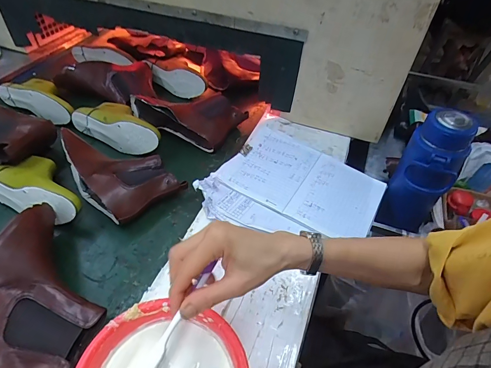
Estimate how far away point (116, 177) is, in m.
0.611
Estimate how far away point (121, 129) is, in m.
0.739
